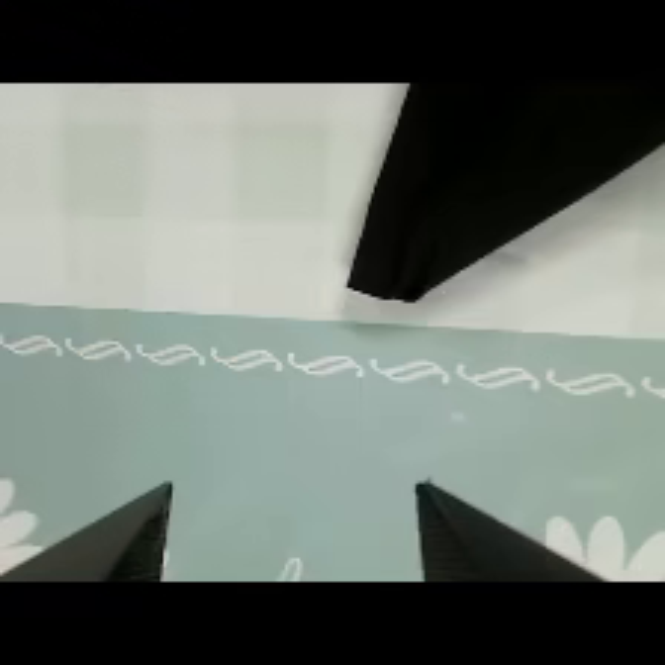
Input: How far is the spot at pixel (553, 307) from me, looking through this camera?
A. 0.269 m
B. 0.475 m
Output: A.
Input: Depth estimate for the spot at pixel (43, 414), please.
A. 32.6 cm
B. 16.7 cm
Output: A.
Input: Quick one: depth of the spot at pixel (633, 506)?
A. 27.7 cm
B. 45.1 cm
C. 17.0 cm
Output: A.
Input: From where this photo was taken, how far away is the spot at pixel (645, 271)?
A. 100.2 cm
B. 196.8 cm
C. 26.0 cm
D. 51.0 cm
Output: C.
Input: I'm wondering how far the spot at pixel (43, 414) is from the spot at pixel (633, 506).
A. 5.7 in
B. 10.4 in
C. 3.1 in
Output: B.
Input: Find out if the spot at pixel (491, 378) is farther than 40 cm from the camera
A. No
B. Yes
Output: A.
